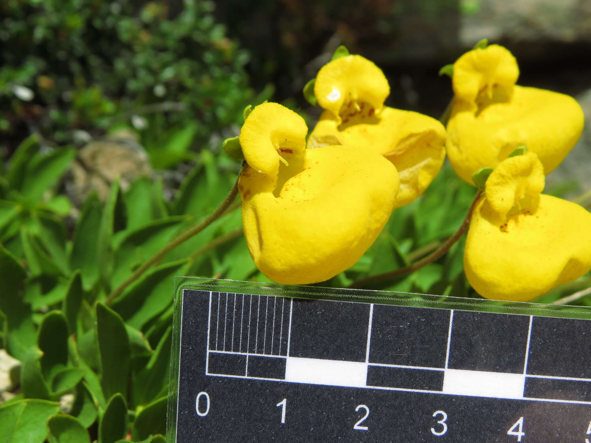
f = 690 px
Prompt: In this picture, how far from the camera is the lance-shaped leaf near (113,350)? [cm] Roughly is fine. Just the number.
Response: 10

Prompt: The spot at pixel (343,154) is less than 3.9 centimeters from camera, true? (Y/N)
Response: N

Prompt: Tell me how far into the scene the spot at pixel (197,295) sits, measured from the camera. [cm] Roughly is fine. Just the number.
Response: 9

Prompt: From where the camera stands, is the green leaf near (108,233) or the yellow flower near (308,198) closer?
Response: yellow flower

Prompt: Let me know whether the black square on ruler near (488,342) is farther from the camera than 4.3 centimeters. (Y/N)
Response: Y

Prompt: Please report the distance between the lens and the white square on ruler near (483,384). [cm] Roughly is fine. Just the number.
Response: 9

